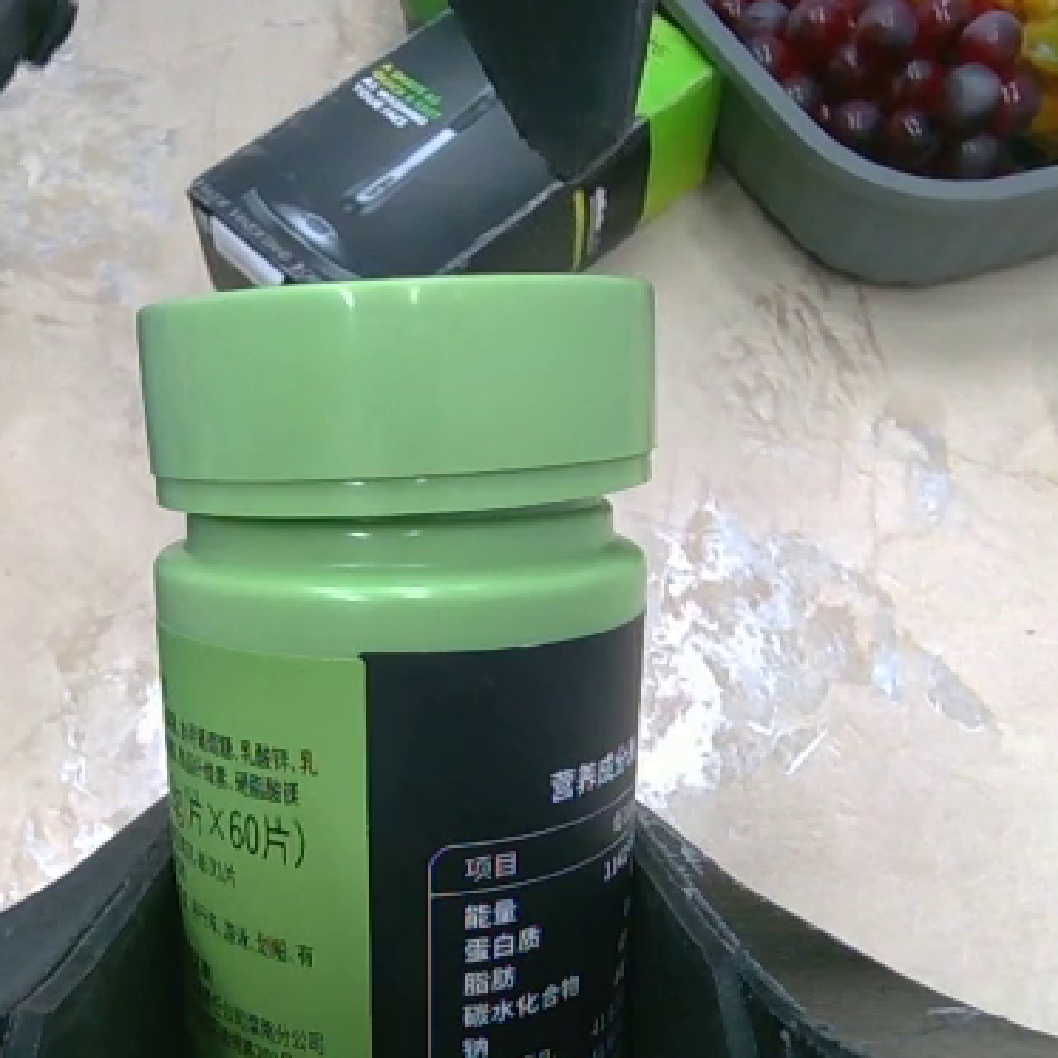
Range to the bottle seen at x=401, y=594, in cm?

9.0cm

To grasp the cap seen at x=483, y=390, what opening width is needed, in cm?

1.7cm

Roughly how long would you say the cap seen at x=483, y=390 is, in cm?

4.5cm

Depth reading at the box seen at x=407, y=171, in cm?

39.2cm

